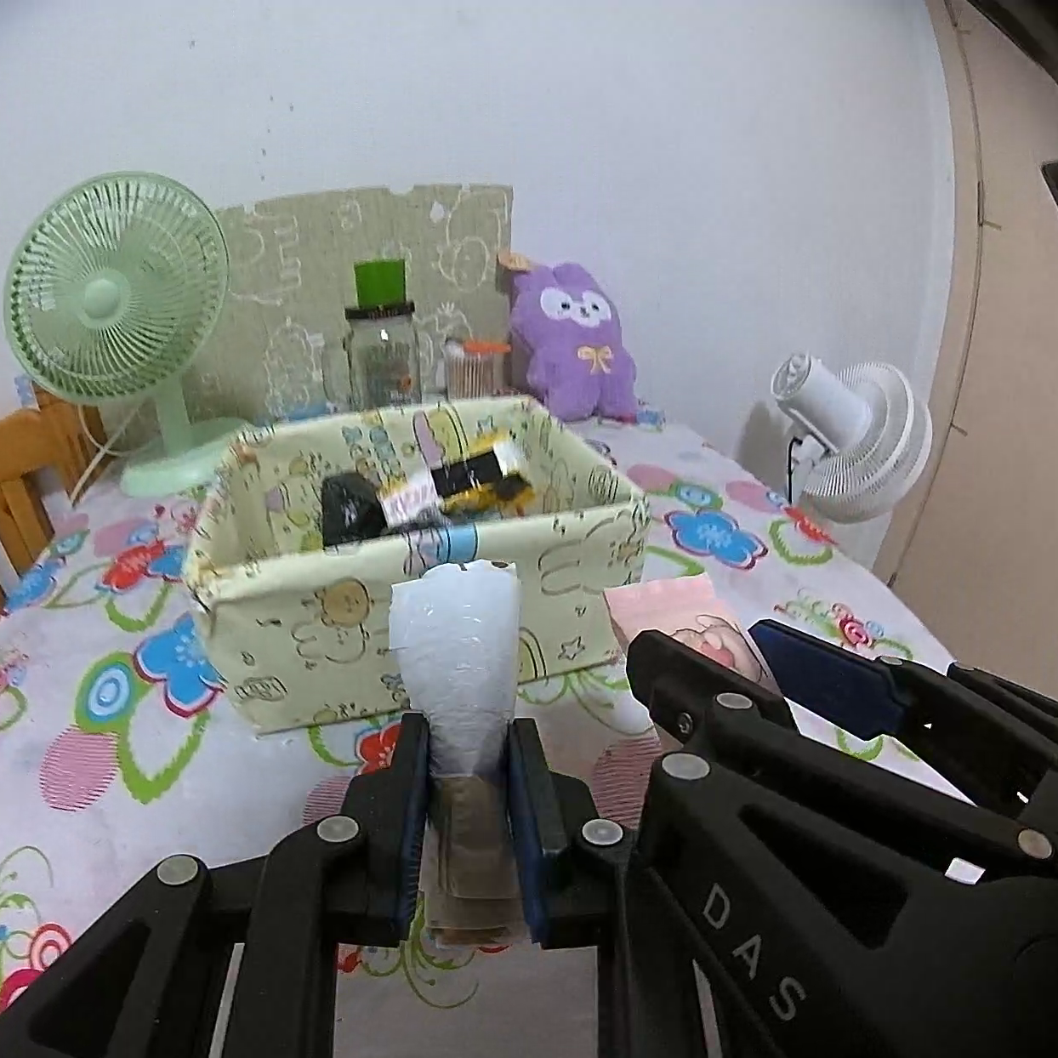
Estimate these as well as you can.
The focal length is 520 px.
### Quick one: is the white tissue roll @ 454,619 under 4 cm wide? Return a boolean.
true

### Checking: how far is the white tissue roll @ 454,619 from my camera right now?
It's about 12.3 cm away.

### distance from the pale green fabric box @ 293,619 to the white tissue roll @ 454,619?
The distance is about 9.1 cm.

